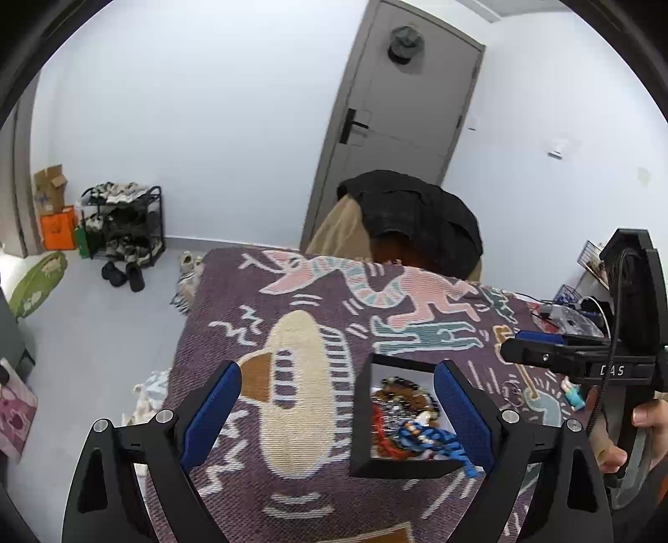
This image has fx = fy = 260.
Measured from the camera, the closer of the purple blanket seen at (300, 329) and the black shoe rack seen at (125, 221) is the purple blanket.
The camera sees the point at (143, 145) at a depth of 111.4cm.
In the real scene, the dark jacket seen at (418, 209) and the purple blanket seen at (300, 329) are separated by 52.8cm, point to point.
